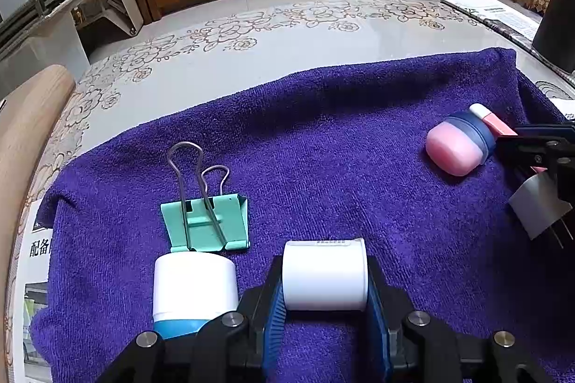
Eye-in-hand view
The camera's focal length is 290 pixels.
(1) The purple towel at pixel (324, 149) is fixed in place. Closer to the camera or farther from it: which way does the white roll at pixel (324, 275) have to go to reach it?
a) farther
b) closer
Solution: a
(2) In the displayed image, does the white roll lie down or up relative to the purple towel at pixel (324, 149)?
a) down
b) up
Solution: a
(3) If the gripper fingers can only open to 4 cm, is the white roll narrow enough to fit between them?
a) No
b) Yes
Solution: b
